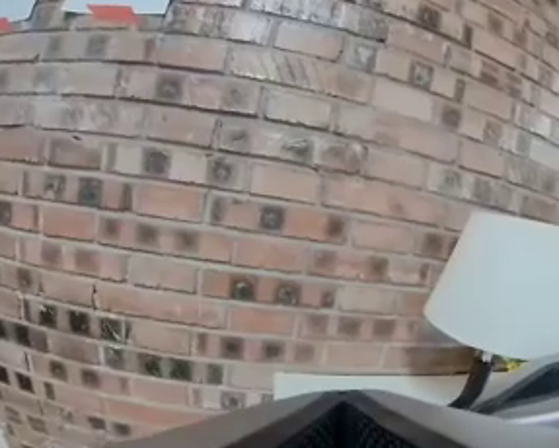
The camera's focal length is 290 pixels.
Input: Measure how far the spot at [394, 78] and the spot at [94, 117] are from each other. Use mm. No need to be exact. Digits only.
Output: 505
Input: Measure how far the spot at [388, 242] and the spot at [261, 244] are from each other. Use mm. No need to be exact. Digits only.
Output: 220
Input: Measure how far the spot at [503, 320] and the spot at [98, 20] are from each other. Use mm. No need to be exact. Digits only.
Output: 760
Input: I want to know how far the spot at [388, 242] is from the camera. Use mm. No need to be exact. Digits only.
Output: 491
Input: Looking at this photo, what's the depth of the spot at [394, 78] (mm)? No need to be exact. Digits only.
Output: 454
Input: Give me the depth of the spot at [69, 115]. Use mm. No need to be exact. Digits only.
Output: 449
